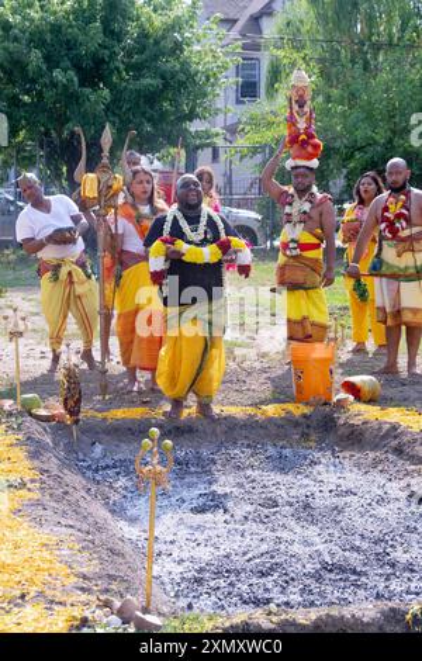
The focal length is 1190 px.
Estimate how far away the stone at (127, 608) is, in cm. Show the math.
Edge pixels: (133, 598), (122, 621)
True size: about 9.9 cm
Apparent size = sqrt((133 - 122)^2 + (621 - 598)^2) = 25 px
Depth = focal length * true size / apparent size = 1190 * 9.9 / 25 = 471.2 cm
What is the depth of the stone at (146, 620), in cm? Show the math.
Edge pixels: (132, 619), (162, 627)
True size: about 11.4 cm
Apparent size = sqrt((162 - 132)^2 + (627 - 619)^2) = 31 px
Depth = focal length * true size / apparent size = 1190 * 11.4 / 31 = 437.6 cm
